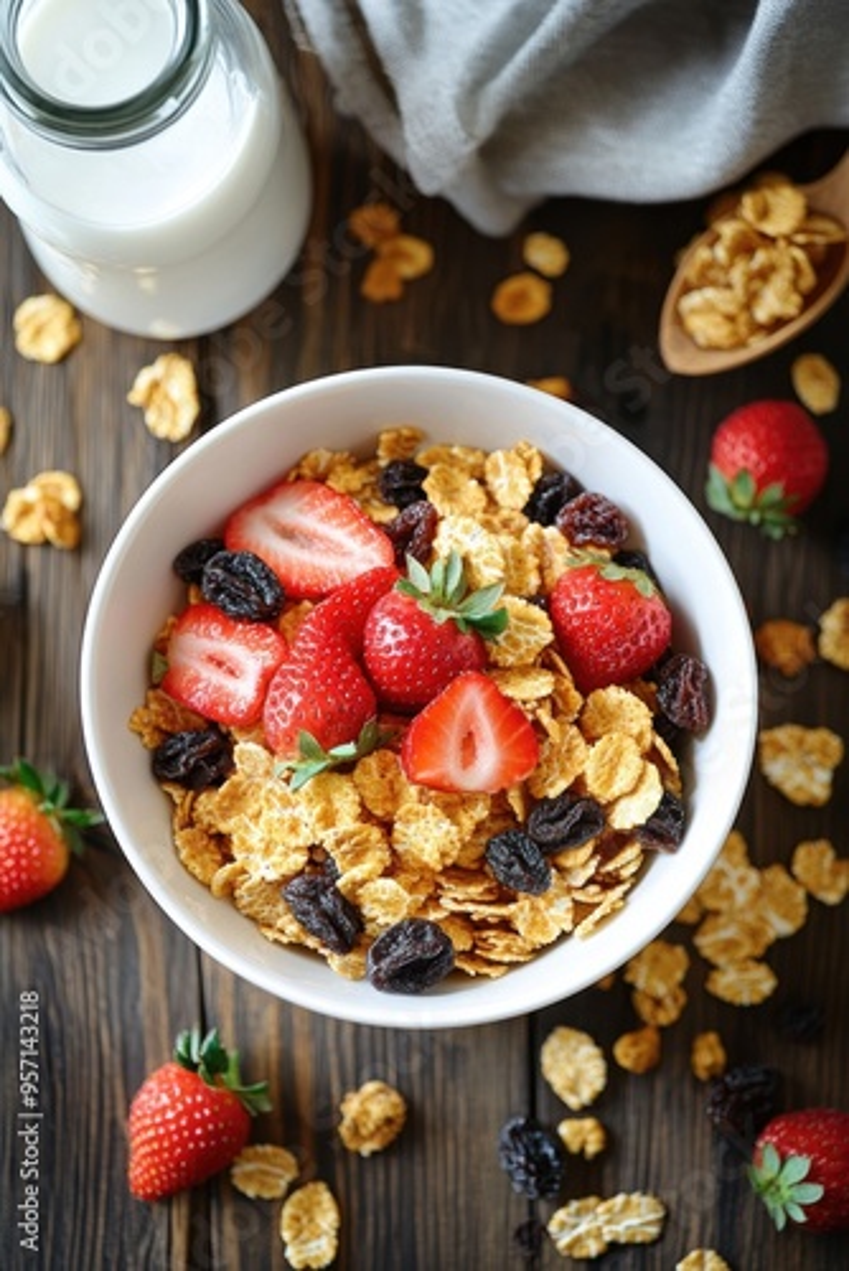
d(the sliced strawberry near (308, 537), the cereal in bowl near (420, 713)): 2 inches.
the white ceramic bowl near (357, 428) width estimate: 6 inches.
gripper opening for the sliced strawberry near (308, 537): 1 inch.
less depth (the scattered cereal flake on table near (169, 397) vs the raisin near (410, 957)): The raisin.
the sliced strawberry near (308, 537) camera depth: 22 inches.
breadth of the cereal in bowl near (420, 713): 5 inches.
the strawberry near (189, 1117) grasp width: 1 inch.
